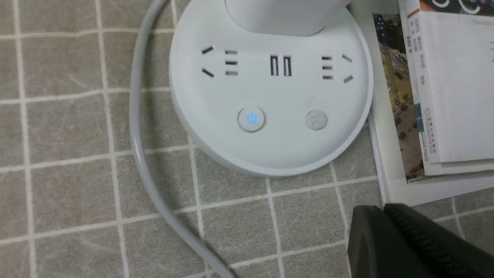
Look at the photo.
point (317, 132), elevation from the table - 2.9cm
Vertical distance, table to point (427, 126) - 2.6cm
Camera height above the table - 22.4cm
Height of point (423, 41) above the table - 3.4cm
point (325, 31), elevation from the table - 2.9cm
